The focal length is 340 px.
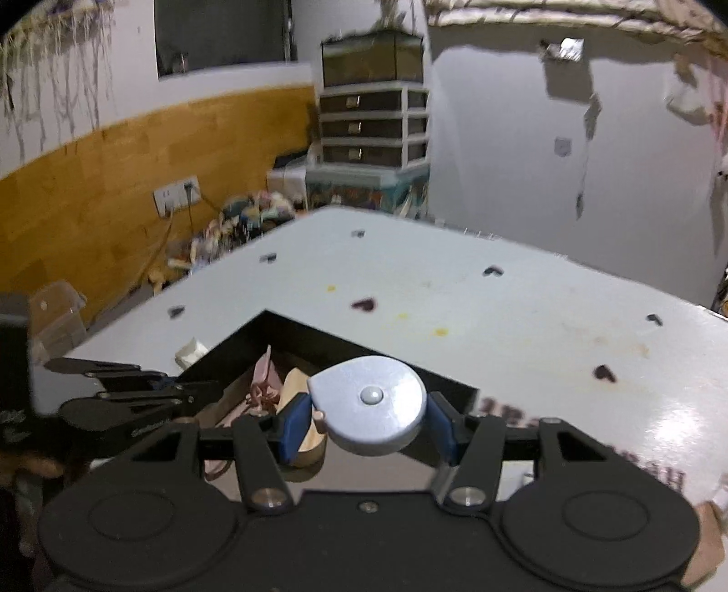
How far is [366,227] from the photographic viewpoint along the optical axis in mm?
609

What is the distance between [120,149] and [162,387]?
95.5 centimetres

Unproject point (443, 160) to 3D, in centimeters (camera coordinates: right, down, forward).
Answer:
(25.2, -54.9, 109.0)

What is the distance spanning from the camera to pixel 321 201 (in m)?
1.11

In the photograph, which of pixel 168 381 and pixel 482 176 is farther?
pixel 482 176

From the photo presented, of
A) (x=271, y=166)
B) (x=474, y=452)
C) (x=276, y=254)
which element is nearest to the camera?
(x=474, y=452)

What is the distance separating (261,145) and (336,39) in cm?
49.7

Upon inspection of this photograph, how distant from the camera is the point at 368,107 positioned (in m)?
0.91

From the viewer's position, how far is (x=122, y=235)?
32.32 inches

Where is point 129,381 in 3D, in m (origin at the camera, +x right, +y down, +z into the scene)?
(-0.179, 0.049, 0.201)

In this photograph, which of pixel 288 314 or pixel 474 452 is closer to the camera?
pixel 474 452

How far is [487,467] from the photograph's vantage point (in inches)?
2.56

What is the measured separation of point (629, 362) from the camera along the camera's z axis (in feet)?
0.97

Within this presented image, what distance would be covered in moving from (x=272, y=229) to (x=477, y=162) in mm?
708

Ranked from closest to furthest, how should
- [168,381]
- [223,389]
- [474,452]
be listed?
[474,452] < [168,381] < [223,389]

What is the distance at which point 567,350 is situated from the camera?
1.055 feet

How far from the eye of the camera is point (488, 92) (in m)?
0.86

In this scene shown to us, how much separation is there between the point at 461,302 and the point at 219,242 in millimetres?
802

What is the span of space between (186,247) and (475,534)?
120.6cm

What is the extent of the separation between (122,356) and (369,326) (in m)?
0.32

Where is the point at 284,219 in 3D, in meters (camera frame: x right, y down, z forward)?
(-0.278, -0.306, 1.022)

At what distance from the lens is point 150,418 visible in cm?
16.2

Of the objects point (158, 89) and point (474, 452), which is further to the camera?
point (158, 89)
